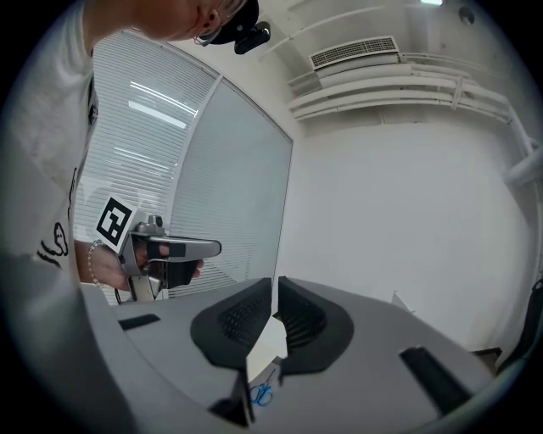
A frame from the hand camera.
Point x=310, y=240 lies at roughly 144.0 centimeters from the camera.
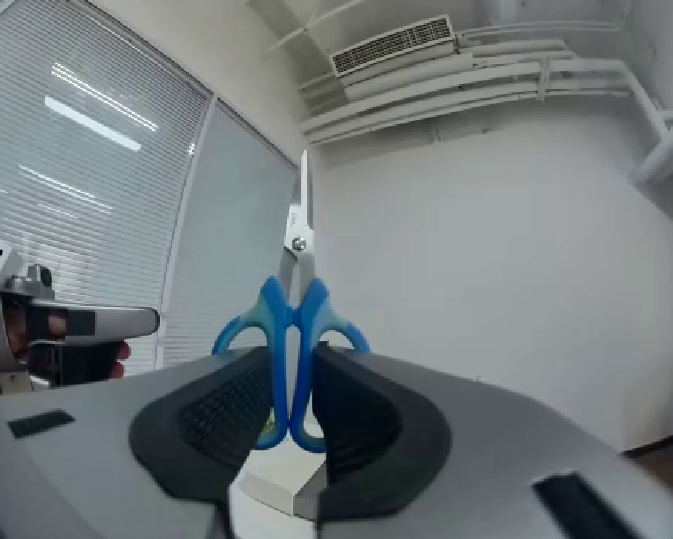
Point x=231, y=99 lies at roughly 106.6 centimeters from the camera.
